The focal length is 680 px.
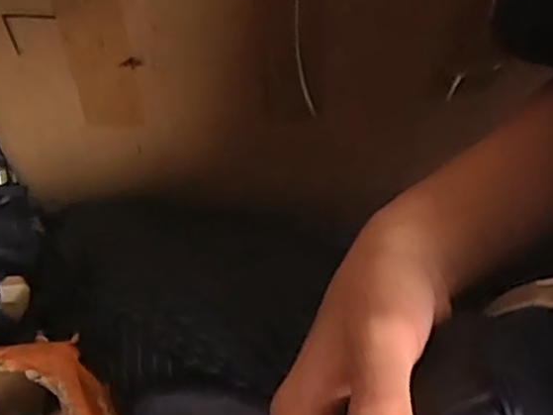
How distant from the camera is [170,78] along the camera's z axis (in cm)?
45.2

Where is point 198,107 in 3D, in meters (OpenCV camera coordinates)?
(-0.055, -0.069, 0.472)

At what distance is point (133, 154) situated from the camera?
1.652ft

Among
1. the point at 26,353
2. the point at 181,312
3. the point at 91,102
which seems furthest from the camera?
the point at 181,312

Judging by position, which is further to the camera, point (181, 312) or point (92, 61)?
point (181, 312)

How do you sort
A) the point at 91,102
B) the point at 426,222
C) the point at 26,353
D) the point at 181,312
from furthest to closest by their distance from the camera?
1. the point at 181,312
2. the point at 91,102
3. the point at 26,353
4. the point at 426,222

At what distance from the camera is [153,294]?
0.520 meters

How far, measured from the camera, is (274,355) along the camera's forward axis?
0.502m

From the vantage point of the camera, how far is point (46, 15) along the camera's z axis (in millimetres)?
405

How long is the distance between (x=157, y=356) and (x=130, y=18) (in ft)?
0.778

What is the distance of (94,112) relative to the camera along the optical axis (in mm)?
472

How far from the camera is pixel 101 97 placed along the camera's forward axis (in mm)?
462

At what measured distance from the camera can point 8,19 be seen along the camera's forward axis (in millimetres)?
408

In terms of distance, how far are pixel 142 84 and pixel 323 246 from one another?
0.192 metres

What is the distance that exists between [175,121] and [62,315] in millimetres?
172

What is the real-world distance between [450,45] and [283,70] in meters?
0.102

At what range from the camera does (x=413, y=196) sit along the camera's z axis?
311 mm

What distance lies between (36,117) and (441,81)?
0.277m

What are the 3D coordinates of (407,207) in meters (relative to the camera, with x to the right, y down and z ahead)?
(0.056, 0.000, 0.304)

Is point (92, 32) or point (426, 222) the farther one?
point (92, 32)

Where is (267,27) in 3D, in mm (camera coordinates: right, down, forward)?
(-6, -109, 419)

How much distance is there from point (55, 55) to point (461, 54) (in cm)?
25.5
